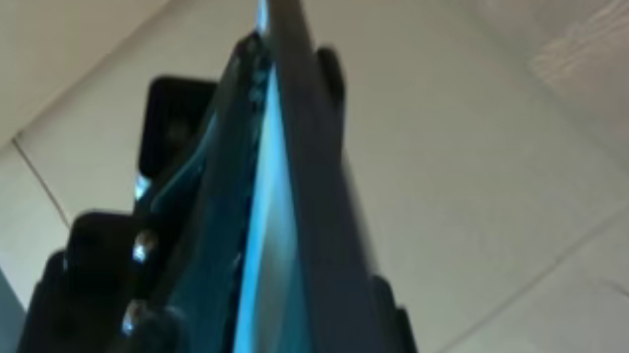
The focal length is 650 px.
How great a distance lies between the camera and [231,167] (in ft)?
0.38

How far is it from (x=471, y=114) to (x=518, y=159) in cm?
8.7

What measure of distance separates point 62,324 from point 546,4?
576mm

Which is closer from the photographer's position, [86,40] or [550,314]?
[86,40]

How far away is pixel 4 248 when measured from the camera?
995 mm

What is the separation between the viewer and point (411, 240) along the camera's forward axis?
921 millimetres

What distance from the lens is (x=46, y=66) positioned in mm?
807

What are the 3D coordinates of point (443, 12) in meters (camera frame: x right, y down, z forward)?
(0.179, -0.230, 0.898)

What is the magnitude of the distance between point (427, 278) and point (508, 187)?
167 millimetres

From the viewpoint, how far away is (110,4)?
2.576 feet

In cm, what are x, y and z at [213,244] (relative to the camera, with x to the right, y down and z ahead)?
(-1.8, 1.2, 11.6)

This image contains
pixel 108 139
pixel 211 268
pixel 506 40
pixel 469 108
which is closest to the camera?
pixel 211 268

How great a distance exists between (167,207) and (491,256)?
31.71 inches

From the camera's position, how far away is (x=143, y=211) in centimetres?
16.5

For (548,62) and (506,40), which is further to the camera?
(506,40)

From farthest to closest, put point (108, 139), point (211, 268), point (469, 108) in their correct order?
point (108, 139) > point (469, 108) > point (211, 268)

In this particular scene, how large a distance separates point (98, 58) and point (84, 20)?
0.13 meters

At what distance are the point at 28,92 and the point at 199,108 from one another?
2.359ft

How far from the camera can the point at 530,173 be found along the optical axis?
2.930 feet

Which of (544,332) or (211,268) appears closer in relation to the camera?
(211,268)

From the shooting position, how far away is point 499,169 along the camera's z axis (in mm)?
899

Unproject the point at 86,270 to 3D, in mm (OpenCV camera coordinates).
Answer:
(-59, 24, 166)

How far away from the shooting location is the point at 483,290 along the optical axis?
2.998ft
